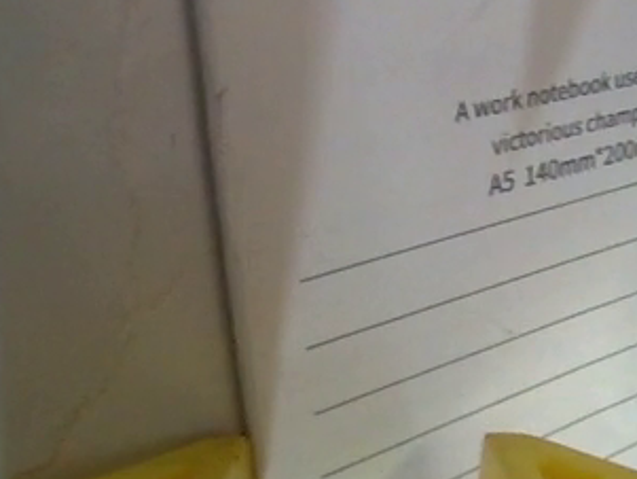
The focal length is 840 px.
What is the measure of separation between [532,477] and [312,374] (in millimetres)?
27

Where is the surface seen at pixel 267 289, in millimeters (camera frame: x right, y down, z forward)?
(-5, 5, 91)

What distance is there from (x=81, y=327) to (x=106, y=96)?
0.88 inches

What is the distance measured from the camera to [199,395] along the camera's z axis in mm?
90

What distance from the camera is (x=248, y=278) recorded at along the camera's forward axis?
89 mm

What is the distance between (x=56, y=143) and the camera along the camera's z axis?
0.076 m

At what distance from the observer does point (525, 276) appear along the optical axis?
107mm

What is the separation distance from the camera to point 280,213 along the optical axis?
8.9 centimetres

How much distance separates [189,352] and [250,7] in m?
0.036

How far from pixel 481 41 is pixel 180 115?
0.037m

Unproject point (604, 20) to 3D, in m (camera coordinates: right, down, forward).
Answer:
(0.036, -0.027, 0.101)

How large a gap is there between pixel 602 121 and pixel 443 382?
3.9 centimetres

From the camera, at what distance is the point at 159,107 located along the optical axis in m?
0.080

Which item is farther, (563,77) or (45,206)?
(563,77)

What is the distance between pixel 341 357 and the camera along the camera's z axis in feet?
0.319

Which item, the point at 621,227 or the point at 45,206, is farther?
the point at 621,227

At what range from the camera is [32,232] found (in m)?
0.078

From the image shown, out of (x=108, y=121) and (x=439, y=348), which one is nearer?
(x=108, y=121)

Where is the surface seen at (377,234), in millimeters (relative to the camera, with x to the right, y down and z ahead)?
(7, -1, 95)

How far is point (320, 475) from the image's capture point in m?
0.100
